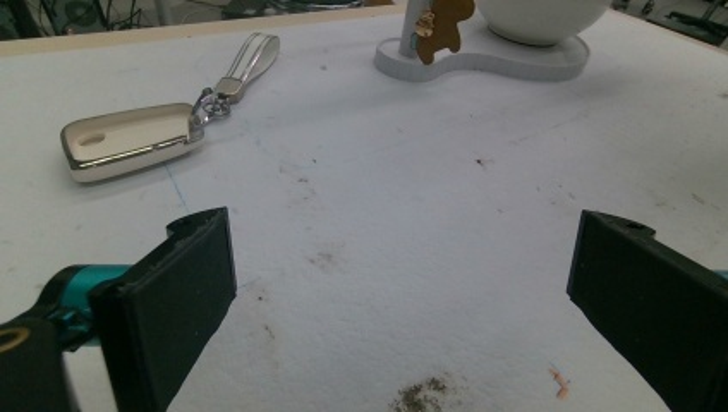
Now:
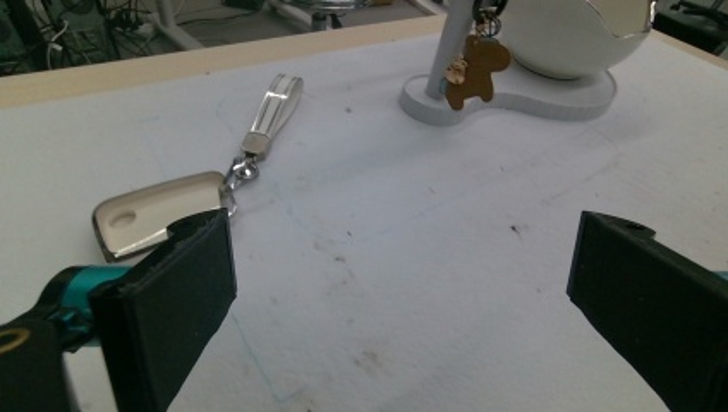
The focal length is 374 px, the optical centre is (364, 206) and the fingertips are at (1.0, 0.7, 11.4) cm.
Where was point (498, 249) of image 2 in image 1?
[462, 177]
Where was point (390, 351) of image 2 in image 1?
[346, 253]
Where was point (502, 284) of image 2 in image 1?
[463, 204]
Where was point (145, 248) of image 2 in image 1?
[111, 161]
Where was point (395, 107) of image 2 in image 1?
[370, 66]
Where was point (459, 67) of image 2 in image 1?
[426, 19]
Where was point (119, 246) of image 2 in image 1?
[86, 158]
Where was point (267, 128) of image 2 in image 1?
[241, 75]
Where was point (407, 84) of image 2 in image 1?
[381, 45]
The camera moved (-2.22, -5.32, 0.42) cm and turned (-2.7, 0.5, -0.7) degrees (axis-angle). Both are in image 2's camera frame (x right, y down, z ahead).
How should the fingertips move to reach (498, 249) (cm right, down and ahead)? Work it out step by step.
In image 1: (462, 177)
Lens distortion: small
Without the rotation = (462, 177) rotated by (2.7, -0.5, 0.7) degrees = (459, 160)
Parallax in y = 160 − 249 = -89 px
Pixels from centre = 160 − 206 = -46 px
Depth = (focal length × move down − pixels from centre × move ahead) ÷ parallax = (374 × (-5.32) − (-46) × 0.42) ÷ (-89) = (-1989.68 − (-19.32)) ÷ (-89) = -1970.36 ÷ (-89) = 22.1 cm
Right of the camera = (x − centre x) × depth ÷ focal length = (498 − 364) × 22.1 ÷ 374 = 7.9 cm
Down from the camera = (y − centre y) × depth ÷ focal length = (249 − 206) × 22.1 ÷ 374 = 2.5 cm
From the fingertips = (right, down, depth) − fingertips = (7.9, 2.5, 22.1) − (1.0, 0.7, 11.4) = (6.9, 1.8, 10.7) cm
Between the fingers? no
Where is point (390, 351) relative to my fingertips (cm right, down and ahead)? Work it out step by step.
In image 1: (346, 253)
Lens distortion: small
Without the rotation = (346, 253) rotated by (2.7, -0.5, 0.7) degrees = (342, 235)
Parallax in y = 235 − 351 = -116 px
Pixels from centre = 235 − 206 = 29 px
Depth = (focal length × move down − pixels from centre × move ahead) ÷ parallax = (374 × (-5.32) − 29 × 0.42) ÷ (-116) = (-1989.68 − 12.18) ÷ (-116) = -2001.86 ÷ (-116) = 17.3 cm
Right of the camera = (x − centre x) × depth ÷ focal length = (390 − 364) × 17.3 ÷ 374 = 1.2 cm
Down from the camera = (y − centre y) × depth ÷ focal length = (351 − 206) × 17.3 ÷ 374 = 6.7 cm
From the fingertips = (right, down, depth) − fingertips = (1.2, 6.7, 17.3) − (1.0, 0.7, 11.4) = (0.2, 6.0, 5.9) cm
Between the fingers? no
